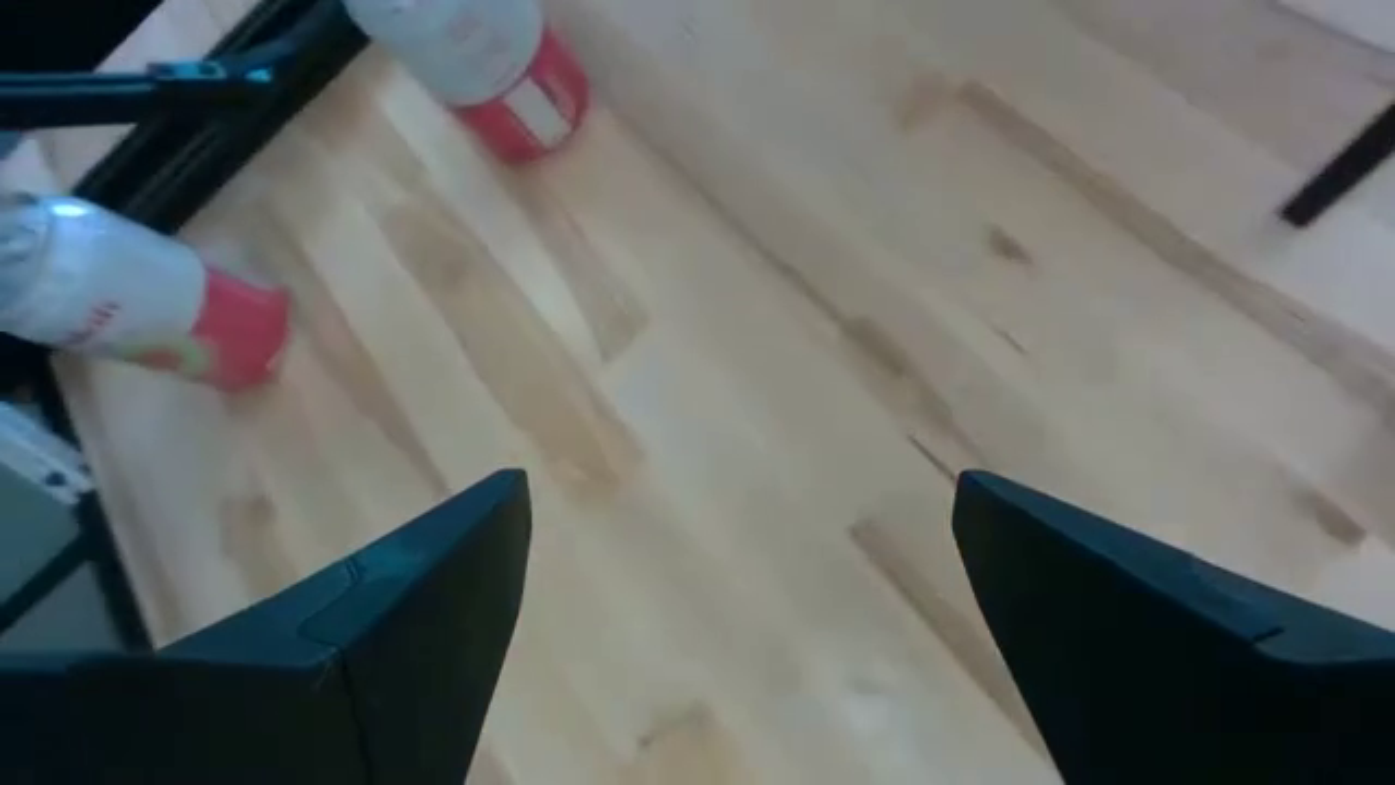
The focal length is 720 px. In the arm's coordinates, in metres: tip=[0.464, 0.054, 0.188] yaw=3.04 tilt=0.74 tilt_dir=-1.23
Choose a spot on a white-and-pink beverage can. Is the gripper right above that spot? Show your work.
White-and-pink beverage can: pixel (114, 293)
Spot straight below the gripper: (897, 566)
Offset right in the picture ~ -0.312 m
Offset up in the picture ~ 0.116 m
Picture right, in the arm's axes = (cos(yaw), sin(yaw)) = (cos(3.04), sin(3.04)) = (-0.995, 0.101)
Picture up, in the arm's axes = (-sin(yaw), cos(yaw)) = (-0.101, -0.995)
Move = offset right * picture right + offset up * picture up = -0.312 * (-0.995, 0.101) + 0.116 * (-0.101, -0.995) = (0.299, -0.147) m
New position = tip + move = (0.464, 0.054) + (0.299, -0.147) = (0.763, -0.093) m
Length of the move = sqrt(0.299**2 + (-0.147)**2) = 0.333 m
Lined up (within 0.02 m)? 0.333 >= 0.02, so no
